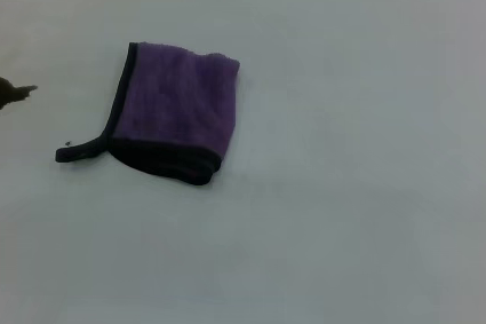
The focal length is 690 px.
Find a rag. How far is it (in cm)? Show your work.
Pixel: (174, 113)
Endpoints: (140, 170), (161, 44)
Span in pixels = √((161 − 140)² + (170 − 44)²) = 128 px
Real span ≈ 11.3 cm
Distance from the camera = focal length × real span ÷ span in pixels = 690 × 11.3 ÷ 128 = 60.9 cm
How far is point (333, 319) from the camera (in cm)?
50.0
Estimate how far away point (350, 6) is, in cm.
64.1
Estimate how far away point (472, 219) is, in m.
0.534
